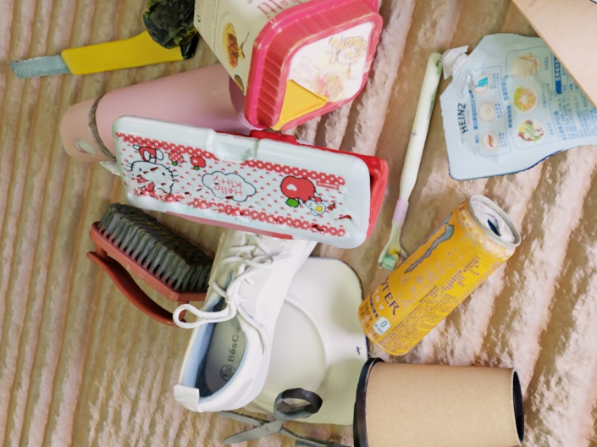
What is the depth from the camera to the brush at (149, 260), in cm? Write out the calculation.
Edges: (91, 225), (201, 299)
Physical size across the line of sight ≈ 12.6 cm
Apparent size = sqrt((201 - 91)^2 + (299 - 225)^2) = 133 px
Focal length ≈ 780 px
Distance = focal length * physical size / apparent size = 780 * 12.6 / 133 = 73.9 cm
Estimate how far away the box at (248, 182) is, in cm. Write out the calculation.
Edges: (114, 152), (384, 199)
Physical size across the line of sight ≈ 20.9 cm
Apparent size = sqrt((384 - 114)^2 + (199 - 152)^2) = 274 px
Distance = focal length * physical size / apparent size = 780 * 20.9 / 274 = 59.5 cm
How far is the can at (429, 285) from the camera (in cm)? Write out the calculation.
Edges: (372, 342), (506, 212)
Physical size across the line of sight ≈ 15.3 cm
Apparent size = sqrt((506 - 372)^2 + (342 - 212)^2) = 187 px
Distance = focal length * physical size / apparent size = 780 * 15.3 / 187 = 63.8 cm
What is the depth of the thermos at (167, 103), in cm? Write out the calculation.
Edges: (59, 133), (243, 97)
Physical size across the line of sight ≈ 17.1 cm
Apparent size = sqrt((243 - 59)^2 + (133 - 97)^2) = 187 px
Distance = focal length * physical size / apparent size = 780 * 17.1 / 187 = 71.3 cm
